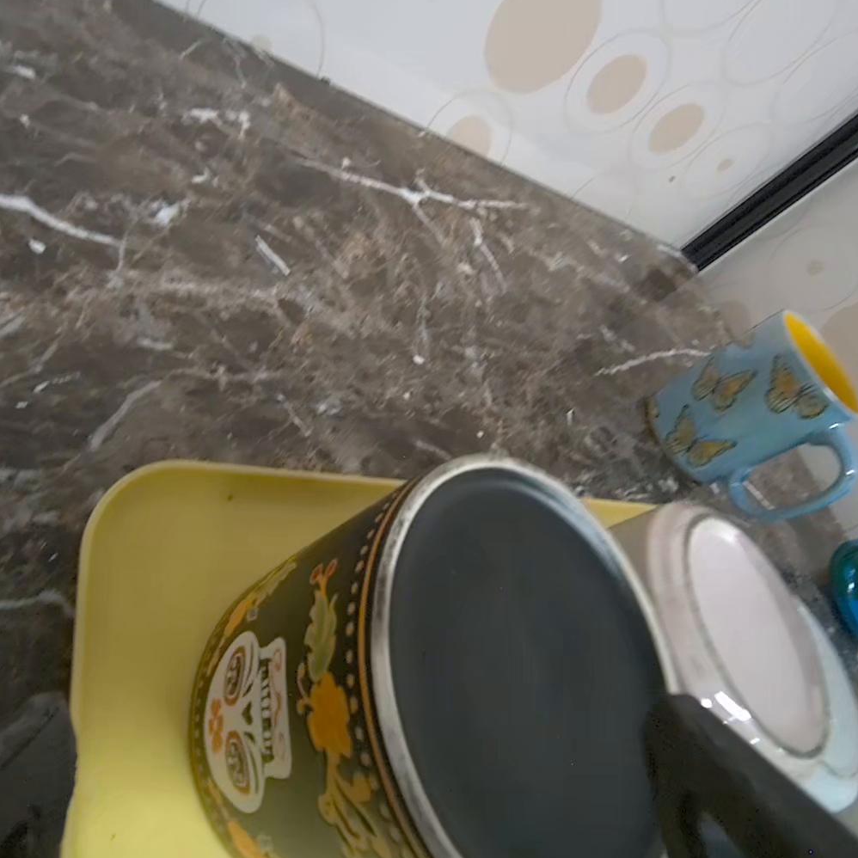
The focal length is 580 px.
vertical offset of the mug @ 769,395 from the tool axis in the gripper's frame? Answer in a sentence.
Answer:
The TCP, moving up or down in gripper coordinates to center on the mug @ 769,395, needs to go 8.9 cm down.
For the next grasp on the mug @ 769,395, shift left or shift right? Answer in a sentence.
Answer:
To center on the mug @ 769,395, the arm must translate right.
